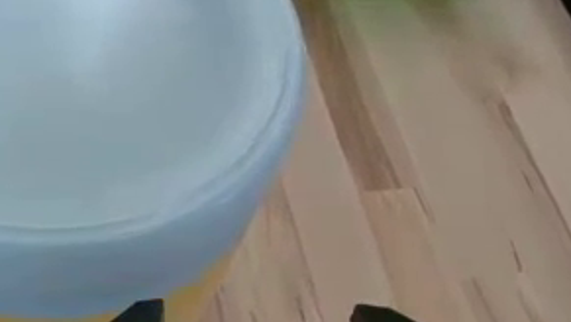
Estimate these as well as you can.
| lens-to-white cup located at 40,75 distance | 11.8 centimeters. |
| point 250,179 depth value | 12.1 centimeters. |
| point 399,163 depth value | 40.9 centimeters. |
| point 118,297 z distance from camera | 11.8 centimeters. |
| point-to-point distance point 250,179–the white cup located at 40,75 | 4.5 centimeters. |
| range point 118,297 to point 399,163 | 30.9 centimeters. |
